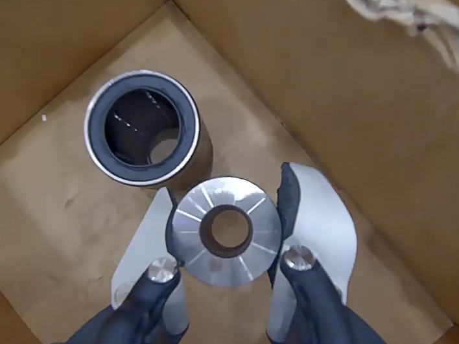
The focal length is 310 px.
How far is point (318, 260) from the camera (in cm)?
8.2
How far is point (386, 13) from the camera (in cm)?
6.5
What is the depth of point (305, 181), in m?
0.09
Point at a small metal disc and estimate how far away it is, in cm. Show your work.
Position in the image: (215, 263)
Edges: (225, 177), (225, 286)
Apparent span = 286 - 177 = 109 px
Real span ≈ 3.8 cm
Depth = focal length · real span / apparent span = 310 · 3.8 / 109 = 10.8 cm
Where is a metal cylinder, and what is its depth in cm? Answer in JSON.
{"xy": [146, 135], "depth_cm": 17.3}
